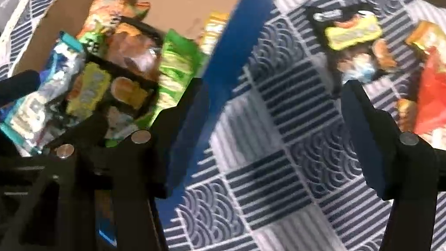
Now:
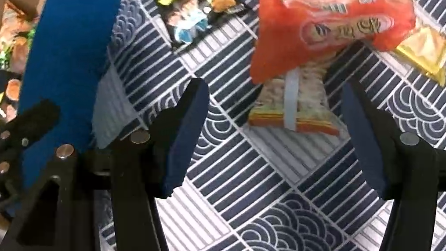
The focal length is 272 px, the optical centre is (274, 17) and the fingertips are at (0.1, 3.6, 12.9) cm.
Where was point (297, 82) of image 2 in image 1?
[439, 139]
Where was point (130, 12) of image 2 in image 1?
[283, 42]
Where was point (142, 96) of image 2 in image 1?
[291, 130]
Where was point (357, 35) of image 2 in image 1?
out of view
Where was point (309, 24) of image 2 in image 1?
out of view
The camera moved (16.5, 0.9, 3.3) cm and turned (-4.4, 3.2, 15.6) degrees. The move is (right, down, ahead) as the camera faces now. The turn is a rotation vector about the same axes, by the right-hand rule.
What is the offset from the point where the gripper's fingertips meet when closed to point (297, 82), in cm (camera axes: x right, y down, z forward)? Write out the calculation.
Match in image 1: (439, 139)
Lens distortion: too large to triangulate
Depth ≈ 20.5 cm
Right of the camera = (x - centre x) * depth / focal length = (297 - 274) * 20.5 / 272 = 1.7 cm
Down from the camera = (y - centre y) * depth / focal length = (82 - 17) * 20.5 / 272 = 4.9 cm
Offset = (right, down, depth) - fingertips = (1.7, 4.9, 20.5) - (0.1, 3.6, 12.9) = (1.6, 1.3, 7.6) cm
If I closed now, would that point be between the fingertips? no
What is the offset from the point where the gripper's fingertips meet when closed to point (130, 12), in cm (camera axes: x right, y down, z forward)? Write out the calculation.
Match in image 1: (283, 42)
Lens distortion: too large to triangulate
Depth ≈ 28.6 cm
Right of the camera ≈ -16.8 cm
Down from the camera ≈ -0.5 cm
Offset = (right, down, depth) - fingertips = (-16.8, -0.5, 28.6) - (0.1, 3.6, 12.9) = (-16.9, -4.1, 15.7) cm
If I closed now, would that point be between the fingertips? no
